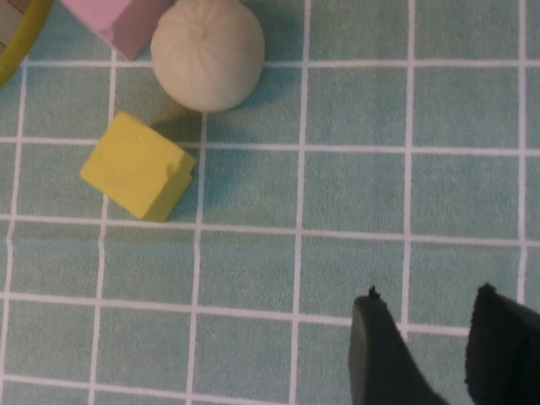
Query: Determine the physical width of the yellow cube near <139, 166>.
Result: 0.045 meters
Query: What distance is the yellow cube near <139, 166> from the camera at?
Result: 0.220 meters
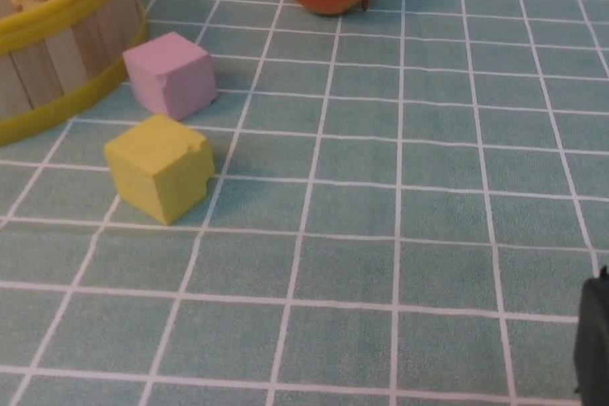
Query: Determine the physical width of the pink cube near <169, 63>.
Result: 0.053 meters
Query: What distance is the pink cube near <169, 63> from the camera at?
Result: 0.350 meters
